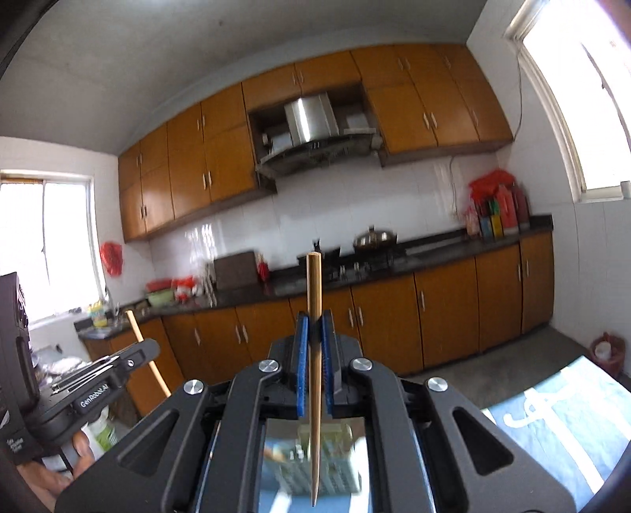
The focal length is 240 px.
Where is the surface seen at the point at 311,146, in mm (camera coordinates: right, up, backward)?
(-22, 694, -1441)

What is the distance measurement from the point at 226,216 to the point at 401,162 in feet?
5.083

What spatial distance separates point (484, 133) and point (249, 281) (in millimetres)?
2215

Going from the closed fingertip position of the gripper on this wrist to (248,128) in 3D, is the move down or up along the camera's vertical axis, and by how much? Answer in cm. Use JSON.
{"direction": "up", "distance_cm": 97.5}

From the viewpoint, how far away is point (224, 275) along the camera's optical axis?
203.1 cm

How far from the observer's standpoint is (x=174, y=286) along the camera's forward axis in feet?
6.734

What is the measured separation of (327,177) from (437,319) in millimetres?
1331

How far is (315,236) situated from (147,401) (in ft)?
6.111

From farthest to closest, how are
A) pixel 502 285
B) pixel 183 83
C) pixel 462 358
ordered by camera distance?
1. pixel 183 83
2. pixel 462 358
3. pixel 502 285

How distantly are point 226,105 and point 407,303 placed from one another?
1945mm

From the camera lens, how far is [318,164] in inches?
69.79

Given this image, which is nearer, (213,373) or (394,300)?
(394,300)

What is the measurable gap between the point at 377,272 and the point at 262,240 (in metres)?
1.058

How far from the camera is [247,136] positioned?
5.186 ft

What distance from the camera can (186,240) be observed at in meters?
2.175

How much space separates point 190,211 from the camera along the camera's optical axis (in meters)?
1.726

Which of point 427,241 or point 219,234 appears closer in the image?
point 427,241

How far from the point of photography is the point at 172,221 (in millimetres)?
1797

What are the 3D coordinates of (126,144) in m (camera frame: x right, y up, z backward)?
(-2.067, 1.224, -1.846)

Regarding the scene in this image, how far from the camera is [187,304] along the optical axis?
177.0cm

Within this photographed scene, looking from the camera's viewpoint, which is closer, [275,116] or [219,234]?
[275,116]

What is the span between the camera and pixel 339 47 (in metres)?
1.410

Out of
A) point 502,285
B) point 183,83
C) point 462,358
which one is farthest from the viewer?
point 183,83

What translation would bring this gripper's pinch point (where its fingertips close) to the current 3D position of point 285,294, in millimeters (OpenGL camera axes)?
(-179, -194, -1309)

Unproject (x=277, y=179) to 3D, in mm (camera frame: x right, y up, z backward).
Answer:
(-319, 640, -1956)

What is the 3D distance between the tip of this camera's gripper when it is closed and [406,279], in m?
1.293

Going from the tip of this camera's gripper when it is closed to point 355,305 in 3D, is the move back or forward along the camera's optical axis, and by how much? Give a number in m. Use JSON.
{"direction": "forward", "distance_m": 1.244}
